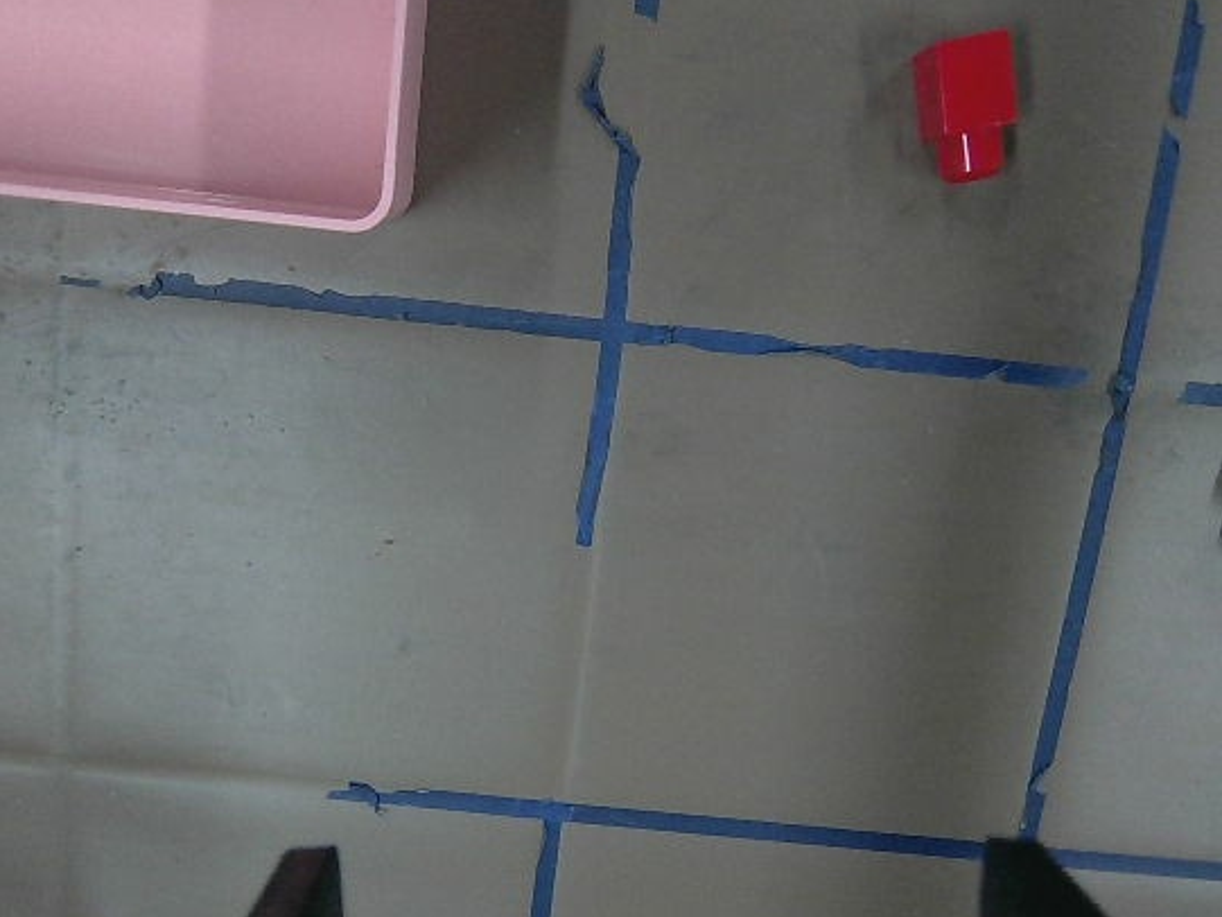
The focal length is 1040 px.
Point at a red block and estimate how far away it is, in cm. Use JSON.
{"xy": [963, 75], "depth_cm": 42.7}
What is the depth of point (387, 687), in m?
0.510
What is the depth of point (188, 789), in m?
0.520
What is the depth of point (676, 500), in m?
0.493
